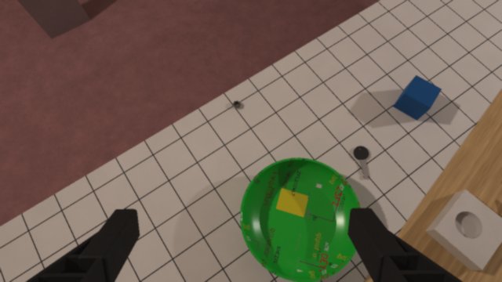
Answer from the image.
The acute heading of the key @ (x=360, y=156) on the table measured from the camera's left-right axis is 78°.
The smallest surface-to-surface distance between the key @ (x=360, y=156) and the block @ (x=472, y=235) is 8.9 cm.
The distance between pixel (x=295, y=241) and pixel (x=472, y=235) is 20.5 cm.
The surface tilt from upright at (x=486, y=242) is 90°.
